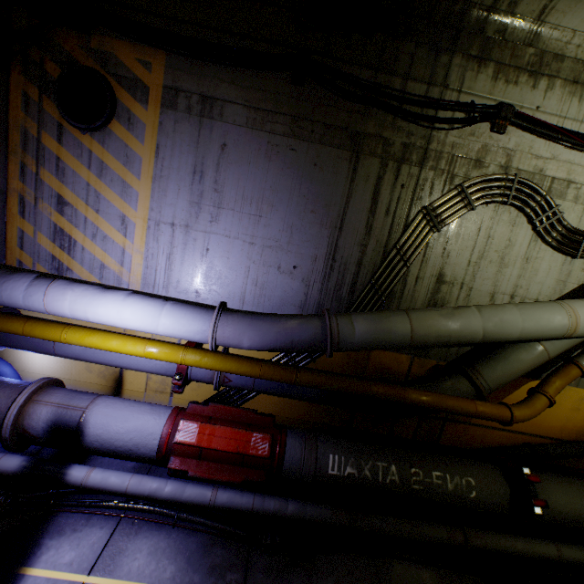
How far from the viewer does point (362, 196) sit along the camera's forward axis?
4469 mm

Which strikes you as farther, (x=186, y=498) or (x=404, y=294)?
(x=404, y=294)

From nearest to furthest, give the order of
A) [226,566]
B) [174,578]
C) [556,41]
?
[174,578]
[226,566]
[556,41]

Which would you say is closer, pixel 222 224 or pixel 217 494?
pixel 217 494

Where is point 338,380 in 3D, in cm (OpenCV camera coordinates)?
(63, 119, 390)

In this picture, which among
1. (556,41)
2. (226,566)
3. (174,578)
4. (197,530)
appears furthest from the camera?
(556,41)

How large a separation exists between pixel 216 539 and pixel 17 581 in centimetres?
178

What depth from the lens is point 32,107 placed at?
4.15m

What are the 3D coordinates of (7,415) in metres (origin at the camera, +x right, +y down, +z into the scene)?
(-3.52, 1.53, 3.62)

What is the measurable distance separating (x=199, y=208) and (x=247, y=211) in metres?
0.74

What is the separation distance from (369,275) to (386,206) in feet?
3.56

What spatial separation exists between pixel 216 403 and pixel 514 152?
5799mm

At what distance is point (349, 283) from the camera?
4.72 m

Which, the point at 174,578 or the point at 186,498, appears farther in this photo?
the point at 186,498

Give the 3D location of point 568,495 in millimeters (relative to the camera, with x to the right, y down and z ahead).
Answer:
(4016, 2944, 4234)

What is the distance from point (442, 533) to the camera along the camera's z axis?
12.1ft

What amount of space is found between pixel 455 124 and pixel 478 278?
238cm

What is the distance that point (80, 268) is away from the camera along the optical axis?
4605mm

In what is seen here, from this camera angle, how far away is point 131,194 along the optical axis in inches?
173

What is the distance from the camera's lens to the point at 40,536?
9.91ft

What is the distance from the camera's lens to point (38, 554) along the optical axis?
2.87m

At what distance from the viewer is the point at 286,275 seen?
468cm

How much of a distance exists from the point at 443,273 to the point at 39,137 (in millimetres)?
6429
